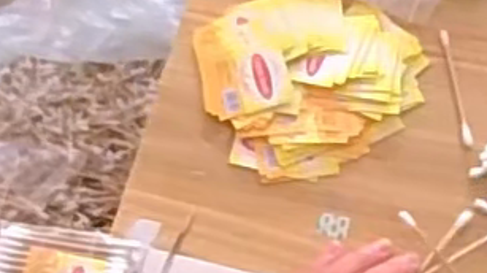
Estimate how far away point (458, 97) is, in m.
0.51
